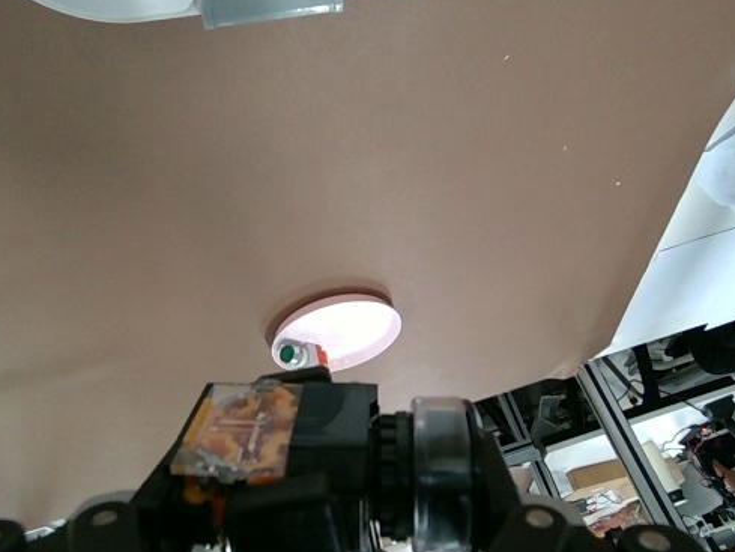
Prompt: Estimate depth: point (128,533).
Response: 10.9 centimeters

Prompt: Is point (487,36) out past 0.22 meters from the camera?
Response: yes

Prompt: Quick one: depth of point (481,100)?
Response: 54.7 centimeters

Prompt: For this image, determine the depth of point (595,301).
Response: 97.6 centimeters

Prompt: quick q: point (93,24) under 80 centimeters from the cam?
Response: yes

